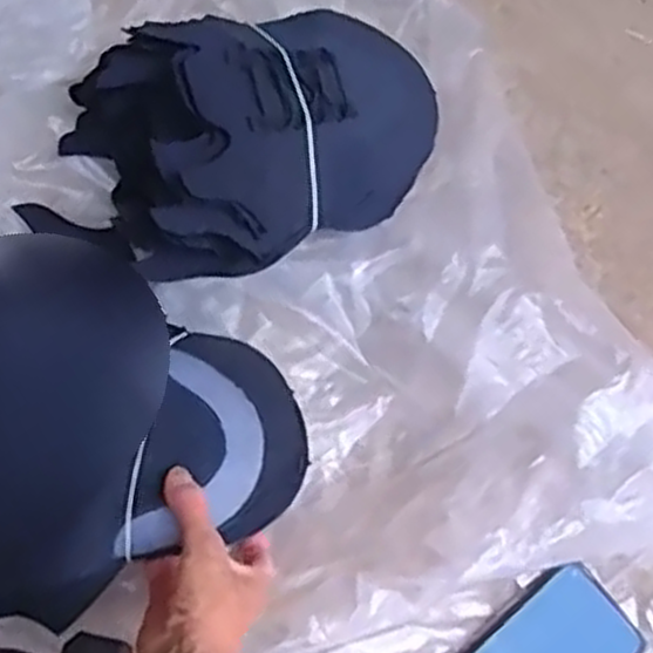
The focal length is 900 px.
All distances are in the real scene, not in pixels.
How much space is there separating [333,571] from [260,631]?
6.1cm

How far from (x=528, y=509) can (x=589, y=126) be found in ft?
1.237

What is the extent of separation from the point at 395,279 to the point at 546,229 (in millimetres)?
130

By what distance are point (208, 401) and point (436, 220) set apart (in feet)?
0.782

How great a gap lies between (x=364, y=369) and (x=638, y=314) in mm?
241

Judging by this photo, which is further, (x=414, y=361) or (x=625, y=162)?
(x=625, y=162)

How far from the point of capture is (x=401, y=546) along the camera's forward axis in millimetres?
632

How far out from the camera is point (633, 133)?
0.820 metres

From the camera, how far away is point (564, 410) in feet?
2.052

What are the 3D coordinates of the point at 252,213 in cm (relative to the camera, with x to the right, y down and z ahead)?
(-5.4, -8.2, 64.7)

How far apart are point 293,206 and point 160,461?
211 millimetres

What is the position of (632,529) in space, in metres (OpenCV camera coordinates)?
(0.194, 0.127, 0.618)

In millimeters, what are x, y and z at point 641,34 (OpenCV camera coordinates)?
(301, -279, 854)

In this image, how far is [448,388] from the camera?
0.666 meters

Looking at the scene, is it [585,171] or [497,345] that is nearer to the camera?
[497,345]

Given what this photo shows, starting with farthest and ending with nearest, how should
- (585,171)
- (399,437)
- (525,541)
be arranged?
(585,171)
(399,437)
(525,541)

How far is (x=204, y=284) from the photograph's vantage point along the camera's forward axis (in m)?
0.697

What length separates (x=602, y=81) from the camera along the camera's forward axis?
831 mm

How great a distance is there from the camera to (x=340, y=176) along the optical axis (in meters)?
0.689

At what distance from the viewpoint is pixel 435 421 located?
0.667 metres

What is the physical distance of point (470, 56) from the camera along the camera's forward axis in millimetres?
768

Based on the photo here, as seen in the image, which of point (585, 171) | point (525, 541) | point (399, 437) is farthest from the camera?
point (585, 171)

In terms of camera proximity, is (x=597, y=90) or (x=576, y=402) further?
(x=597, y=90)
